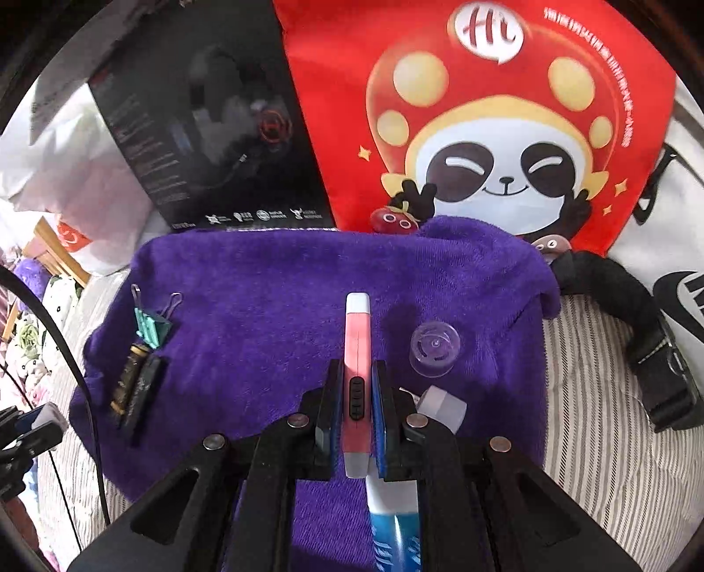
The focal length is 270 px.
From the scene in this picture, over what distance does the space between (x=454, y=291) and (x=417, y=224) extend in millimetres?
51

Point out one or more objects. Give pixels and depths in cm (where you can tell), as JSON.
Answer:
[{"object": "clip", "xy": [152, 323], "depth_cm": 17.1}, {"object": "black strap", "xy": [634, 317]}, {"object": "towel", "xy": [272, 298], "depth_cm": 18.6}, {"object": "clear cap", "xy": [433, 347]}]

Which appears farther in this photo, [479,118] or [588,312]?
[588,312]

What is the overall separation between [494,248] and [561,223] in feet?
0.219

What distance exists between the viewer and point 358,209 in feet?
0.579

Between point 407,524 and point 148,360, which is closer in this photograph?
point 407,524

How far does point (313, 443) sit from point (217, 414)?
110 millimetres

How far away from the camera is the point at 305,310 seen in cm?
17.6

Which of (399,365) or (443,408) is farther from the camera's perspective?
(399,365)

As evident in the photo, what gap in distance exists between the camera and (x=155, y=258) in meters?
0.210

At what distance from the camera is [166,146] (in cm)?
16.2

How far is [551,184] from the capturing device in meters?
0.119

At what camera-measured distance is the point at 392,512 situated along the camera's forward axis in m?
0.082

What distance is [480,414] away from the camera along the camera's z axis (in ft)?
0.409

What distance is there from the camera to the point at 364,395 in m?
0.110

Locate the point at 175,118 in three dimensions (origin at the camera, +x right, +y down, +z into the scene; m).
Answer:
(-0.141, -0.140, 0.138)

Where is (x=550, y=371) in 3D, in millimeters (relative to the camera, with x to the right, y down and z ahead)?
(121, 45, 134)

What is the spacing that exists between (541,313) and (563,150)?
9.3 cm
